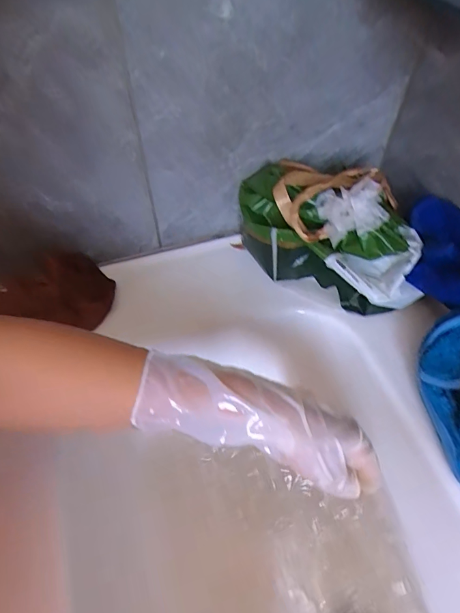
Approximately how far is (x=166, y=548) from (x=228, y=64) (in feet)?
1.530

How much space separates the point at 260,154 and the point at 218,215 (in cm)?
8.2

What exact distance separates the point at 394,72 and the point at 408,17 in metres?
0.047

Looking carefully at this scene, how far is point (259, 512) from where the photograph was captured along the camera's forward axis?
0.419 m

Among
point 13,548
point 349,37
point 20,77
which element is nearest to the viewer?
point 20,77

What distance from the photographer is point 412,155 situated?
1.362ft

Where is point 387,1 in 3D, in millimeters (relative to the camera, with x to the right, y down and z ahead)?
(129, -251, 322)

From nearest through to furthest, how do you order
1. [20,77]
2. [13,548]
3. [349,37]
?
1. [20,77]
2. [349,37]
3. [13,548]

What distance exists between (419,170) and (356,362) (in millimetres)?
211

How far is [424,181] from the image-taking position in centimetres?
40.5

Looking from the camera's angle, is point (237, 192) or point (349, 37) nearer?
point (349, 37)

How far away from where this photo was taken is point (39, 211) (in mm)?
378

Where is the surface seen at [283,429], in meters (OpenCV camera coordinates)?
(0.036, 0.083, 0.265)

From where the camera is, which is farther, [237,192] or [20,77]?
[237,192]

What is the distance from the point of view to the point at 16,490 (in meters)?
0.380

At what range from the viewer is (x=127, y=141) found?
353 mm

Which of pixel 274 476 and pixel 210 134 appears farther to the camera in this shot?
pixel 274 476

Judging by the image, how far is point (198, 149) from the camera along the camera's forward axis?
375mm

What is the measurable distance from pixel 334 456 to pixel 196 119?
304 millimetres

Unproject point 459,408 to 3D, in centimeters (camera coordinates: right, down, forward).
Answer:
(19.2, 8.5, 32.7)

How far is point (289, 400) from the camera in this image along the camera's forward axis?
10.97 inches

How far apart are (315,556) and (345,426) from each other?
0.192 m

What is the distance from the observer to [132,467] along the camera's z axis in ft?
1.374
